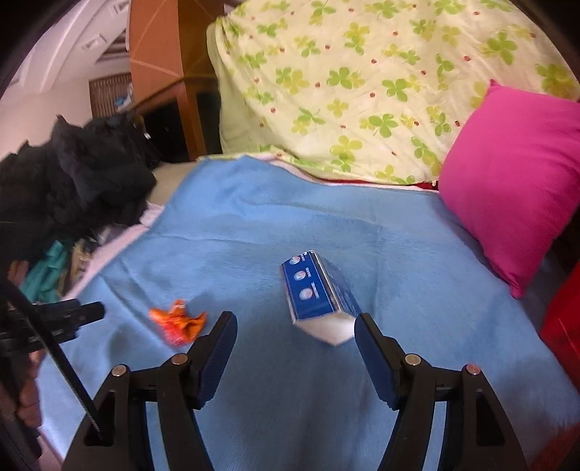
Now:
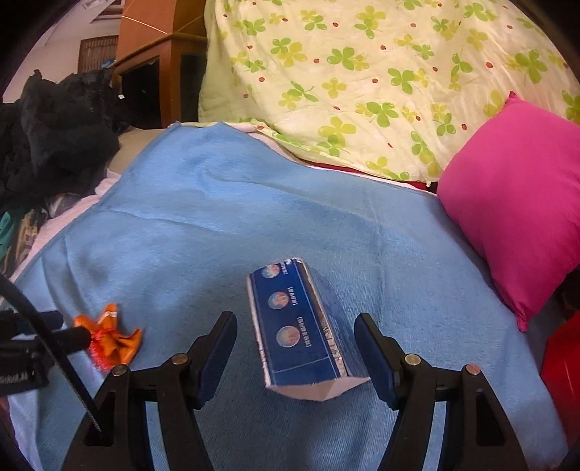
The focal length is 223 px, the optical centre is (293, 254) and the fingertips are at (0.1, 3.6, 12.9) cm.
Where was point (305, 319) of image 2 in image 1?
[316, 284]
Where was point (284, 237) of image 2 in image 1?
[306, 243]
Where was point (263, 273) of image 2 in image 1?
[290, 262]
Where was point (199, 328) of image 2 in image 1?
[248, 307]
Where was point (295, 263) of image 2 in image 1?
[310, 253]
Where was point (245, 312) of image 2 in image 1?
[281, 290]
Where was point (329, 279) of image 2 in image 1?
[338, 266]
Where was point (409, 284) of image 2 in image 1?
[404, 267]
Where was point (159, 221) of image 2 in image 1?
[207, 240]
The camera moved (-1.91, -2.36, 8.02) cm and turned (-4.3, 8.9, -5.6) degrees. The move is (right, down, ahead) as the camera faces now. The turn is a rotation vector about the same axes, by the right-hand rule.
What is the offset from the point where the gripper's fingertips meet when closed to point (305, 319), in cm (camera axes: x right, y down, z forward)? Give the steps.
Same point in image 1: (316, 284)
Lens distortion: small
Corrected for the turn = (316, 284) rotated by (4.3, -8.9, 5.6) degrees = (279, 267)
Shift in y = 267 - 319 = -52 px
Pixels from centre = 267 - 254 = 13 px
Depth = (focal length × move down - pixels from centre × move ahead) / shift = (223 × (-2.36) - 13 × 8.02) / (-52) = (-526.28 - 104.26) / (-52) = -630.54 / (-52) = 12.1 cm
Right of the camera = (x - centre x) × depth / focal length = (305 - 293) × 12.1 / 223 = 0.7 cm
Down from the camera = (y - centre y) × depth / focal length = (319 - 254) × 12.1 / 223 = 3.5 cm
Offset = (right, down, depth) - fingertips = (0.7, 3.5, 12.1) - (0.1, 3.6, 12.9) = (0.6, -0.1, -0.8) cm
Would closing now pinch that exact spot? yes
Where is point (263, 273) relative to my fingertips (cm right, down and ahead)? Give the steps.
Same point in image 1: (290, 262)
Lens distortion: small
Corrected for the turn = (290, 262) rotated by (4.3, -8.9, 5.6) degrees = (255, 243)
Shift in y = 243 - 273 = -30 px
Pixels from centre = 243 - 254 = -11 px
Depth = (focal length × move down - pixels from centre × move ahead) / shift = (223 × (-2.36) - (-11) × 8.02) / (-30) = (-526.28 - (-88.22)) / (-30) = -438.06 / (-30) = 14.6 cm
Right of the camera = (x - centre x) × depth / focal length = (263 - 293) × 14.6 / 223 = -2.0 cm
Down from the camera = (y - centre y) × depth / focal length = (273 - 254) × 14.6 / 223 = 1.2 cm
Offset = (right, down, depth) - fingertips = (-2.0, 1.2, 14.6) - (0.1, 3.6, 12.9) = (-2.1, -2.4, 1.7) cm
Would closing now pinch that exact spot? no
